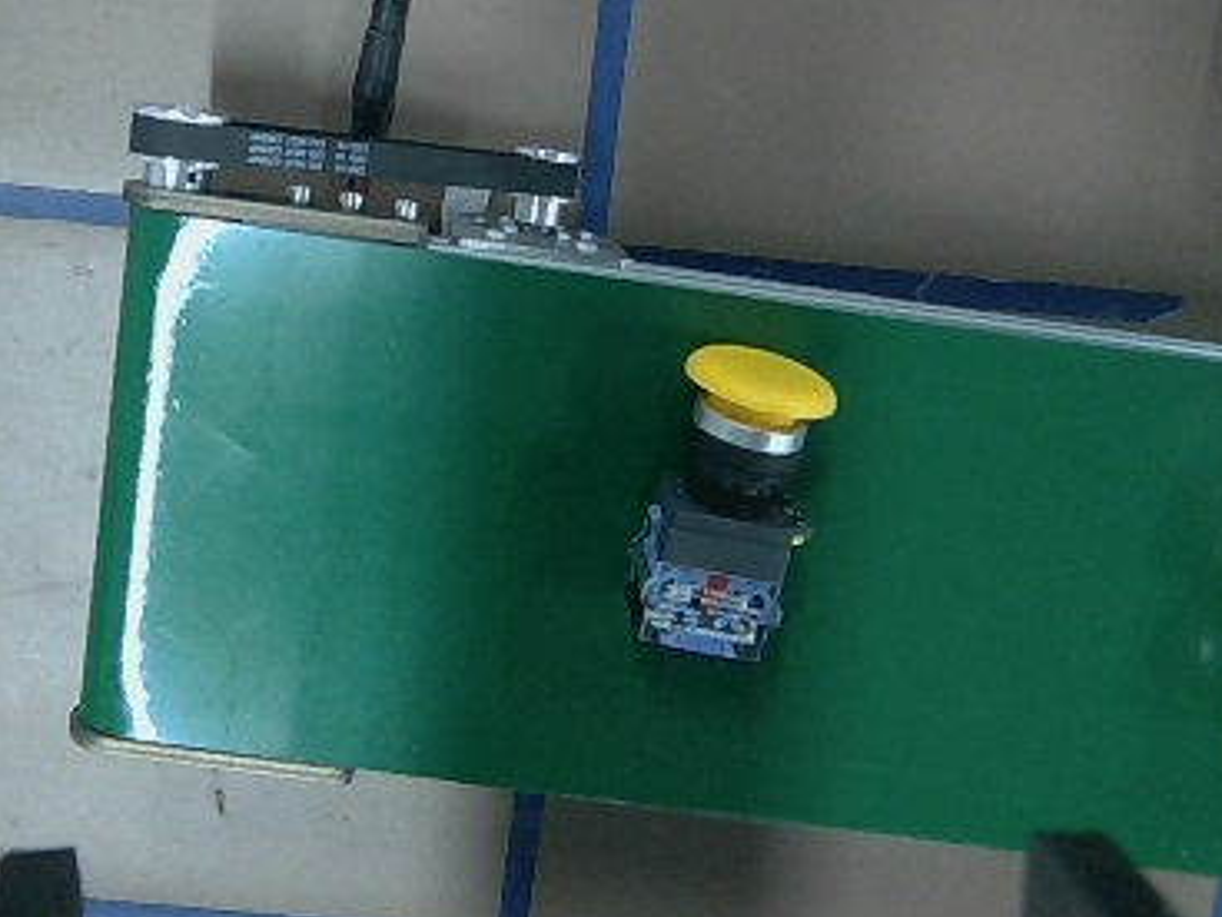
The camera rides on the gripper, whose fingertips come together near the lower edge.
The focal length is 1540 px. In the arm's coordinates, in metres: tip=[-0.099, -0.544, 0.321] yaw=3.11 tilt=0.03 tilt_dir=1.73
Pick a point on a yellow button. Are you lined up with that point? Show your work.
Yellow button: at (762, 390)
Spot straight below the gripper: (468, 401)
Offset right in the image ≈ 0.074 m
Offset up in the image ≈ 0.004 m
Image right, in the arm's axes = (cos(yaw), sin(yaw)) = (cos(3.11), sin(3.11)) = (-1.000, 0.032)
Image up, in the arm's axes = (-sin(yaw), cos(yaw)) = (-0.032, -1.000)
Move = offset right × image right + offset up × image up = 0.074 × (-1.000, 0.032) + 0.004 × (-0.032, -1.000) = (-0.074, -0.002) m
Target = tip + move = (-0.099, -0.544) + (-0.074, -0.002) = (-0.173, -0.546) m
Distance to move = √((-0.074)² + (-0.002)²) = 0.074 m
Lined up (within 0.02 m)? 0.074 ≥ 0.02, so no
